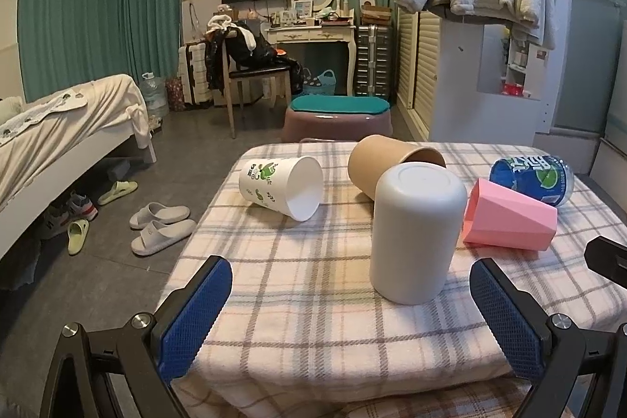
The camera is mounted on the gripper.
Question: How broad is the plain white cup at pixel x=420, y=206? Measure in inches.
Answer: Close to 2.5 inches.

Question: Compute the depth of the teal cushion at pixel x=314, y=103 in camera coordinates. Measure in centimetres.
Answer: Roughly 89.5 centimetres from the viewpoint.

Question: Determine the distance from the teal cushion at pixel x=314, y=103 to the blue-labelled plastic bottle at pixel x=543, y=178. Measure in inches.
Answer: Just about 28.6 inches.

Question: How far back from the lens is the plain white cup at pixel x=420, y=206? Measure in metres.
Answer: The camera is 0.184 metres from the plain white cup at pixel x=420, y=206.

